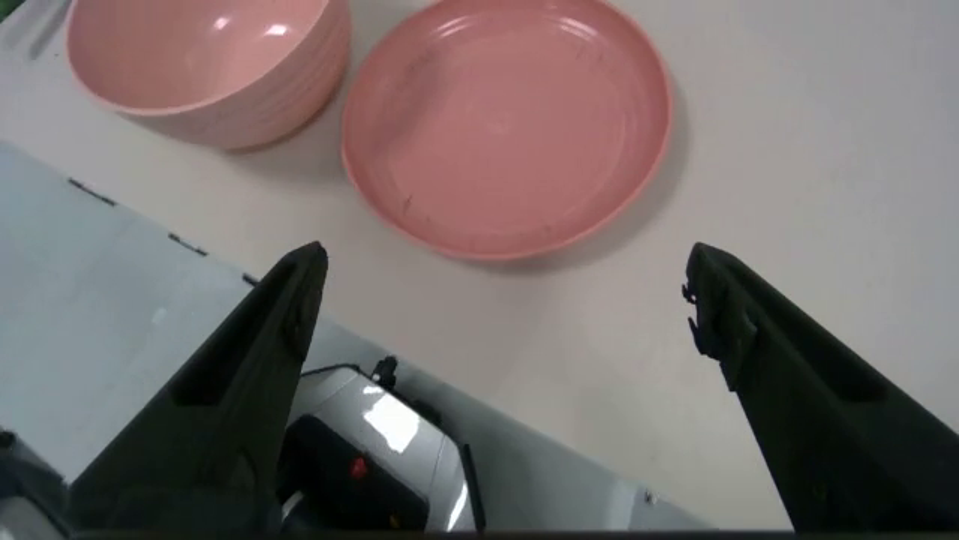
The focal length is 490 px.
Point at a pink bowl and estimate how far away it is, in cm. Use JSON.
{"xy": [207, 62], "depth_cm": 30.8}
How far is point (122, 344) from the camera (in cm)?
116.7
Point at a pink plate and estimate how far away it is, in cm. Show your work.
Location: (505, 123)
Edge pixels: (342, 130), (669, 130)
Size in pixels = 669 - 342 = 327 px
Actual size ≈ 16.9 cm
Depth = focal length · actual size / size in pixels = 490 · 16.9 / 327 = 25.3 cm
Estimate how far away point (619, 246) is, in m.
0.23
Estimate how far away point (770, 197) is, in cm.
23.1
